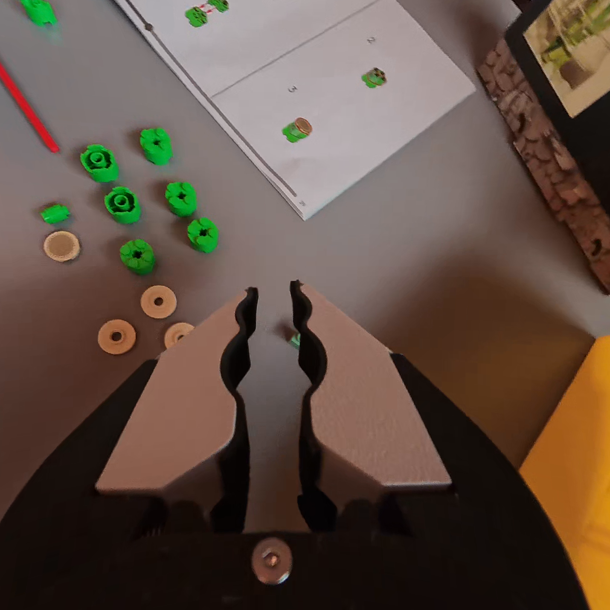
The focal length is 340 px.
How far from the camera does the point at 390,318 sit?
21.0 centimetres

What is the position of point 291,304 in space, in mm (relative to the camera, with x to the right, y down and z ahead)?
(-9, 0, 196)

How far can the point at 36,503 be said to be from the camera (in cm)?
5.6

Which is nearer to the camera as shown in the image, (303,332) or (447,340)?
(303,332)

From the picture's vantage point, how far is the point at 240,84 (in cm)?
22.1

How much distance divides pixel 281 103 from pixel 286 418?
19.5cm

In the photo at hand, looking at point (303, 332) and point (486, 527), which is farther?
point (303, 332)

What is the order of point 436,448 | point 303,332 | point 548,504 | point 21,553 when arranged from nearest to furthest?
1. point 21,553
2. point 436,448
3. point 303,332
4. point 548,504

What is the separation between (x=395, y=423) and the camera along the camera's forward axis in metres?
0.077

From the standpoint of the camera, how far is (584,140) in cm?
23.2

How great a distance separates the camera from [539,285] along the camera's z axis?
0.244 meters

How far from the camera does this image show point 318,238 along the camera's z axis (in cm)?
21.0

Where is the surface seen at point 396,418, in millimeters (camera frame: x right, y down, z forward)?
(20, 26, 78)

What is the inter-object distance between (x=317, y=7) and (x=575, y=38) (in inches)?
6.27

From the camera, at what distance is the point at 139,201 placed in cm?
18.7

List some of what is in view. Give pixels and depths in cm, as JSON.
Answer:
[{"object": "red axle", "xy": [6, 80], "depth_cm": 17.9}]

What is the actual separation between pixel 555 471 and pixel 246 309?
177 millimetres

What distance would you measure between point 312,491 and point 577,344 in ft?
0.653
